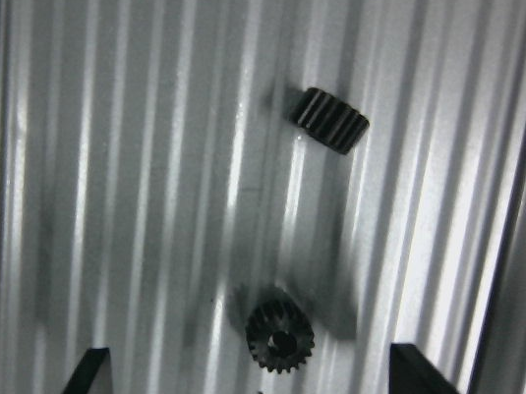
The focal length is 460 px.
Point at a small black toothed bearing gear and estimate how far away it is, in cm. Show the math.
Position in the image: (280, 334)
Endpoints: (265, 302), (292, 367)
Apparent span = √((292 − 265)² + (367 − 302)²) = 70 px
True span ≈ 2.2 cm
Depth = focal length × true span / apparent span = 460 × 2.2 / 70 = 14.5 cm
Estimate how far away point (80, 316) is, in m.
0.158
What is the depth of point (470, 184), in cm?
15.1
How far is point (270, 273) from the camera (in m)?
0.155
